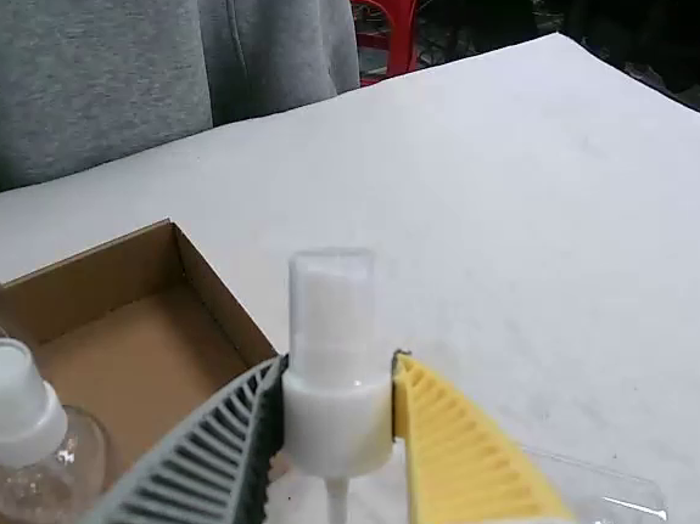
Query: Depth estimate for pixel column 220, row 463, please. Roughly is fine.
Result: About 88 mm.
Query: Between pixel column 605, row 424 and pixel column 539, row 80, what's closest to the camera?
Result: Pixel column 605, row 424.
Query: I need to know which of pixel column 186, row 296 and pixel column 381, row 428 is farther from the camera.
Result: Pixel column 186, row 296.
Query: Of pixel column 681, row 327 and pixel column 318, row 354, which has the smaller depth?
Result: Pixel column 318, row 354.
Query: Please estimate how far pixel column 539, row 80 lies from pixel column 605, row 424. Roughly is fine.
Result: About 300 mm.
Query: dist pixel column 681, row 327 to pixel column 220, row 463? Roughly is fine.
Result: About 336 mm.
